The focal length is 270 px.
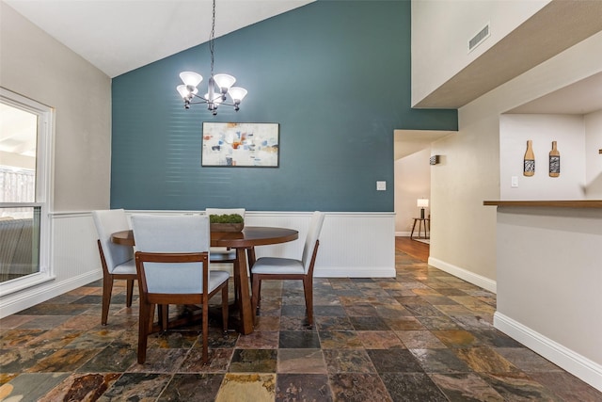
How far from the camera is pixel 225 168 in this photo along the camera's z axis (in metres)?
3.54

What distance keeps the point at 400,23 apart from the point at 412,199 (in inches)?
217

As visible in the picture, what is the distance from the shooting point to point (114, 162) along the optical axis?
3518 millimetres

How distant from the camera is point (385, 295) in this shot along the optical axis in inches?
112

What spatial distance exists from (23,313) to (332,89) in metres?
3.90

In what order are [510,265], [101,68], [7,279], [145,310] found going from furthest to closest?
[101,68] > [7,279] > [510,265] > [145,310]

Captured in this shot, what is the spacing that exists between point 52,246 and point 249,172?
2165mm

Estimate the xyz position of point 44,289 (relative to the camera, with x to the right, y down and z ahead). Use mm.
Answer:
(-2434, 840, 2561)

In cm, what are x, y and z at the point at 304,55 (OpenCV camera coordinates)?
(4, -194, 360)

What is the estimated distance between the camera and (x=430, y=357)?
5.50 ft

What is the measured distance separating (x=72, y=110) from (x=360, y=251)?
371 cm

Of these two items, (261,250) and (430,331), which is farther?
(261,250)

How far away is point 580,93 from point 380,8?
2457 mm

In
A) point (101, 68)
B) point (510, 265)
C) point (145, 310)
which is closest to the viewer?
point (145, 310)

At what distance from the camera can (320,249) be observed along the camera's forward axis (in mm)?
3557

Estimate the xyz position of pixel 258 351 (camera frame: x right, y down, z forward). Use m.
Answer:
(-0.27, 0.96, 1.71)

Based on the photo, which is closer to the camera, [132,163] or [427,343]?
[427,343]

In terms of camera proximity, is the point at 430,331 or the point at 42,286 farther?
the point at 42,286

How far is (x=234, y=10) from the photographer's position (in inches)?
127

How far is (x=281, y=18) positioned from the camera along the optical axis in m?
3.59

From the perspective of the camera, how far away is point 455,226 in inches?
144

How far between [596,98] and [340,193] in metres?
2.57

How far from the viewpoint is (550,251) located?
1665 millimetres
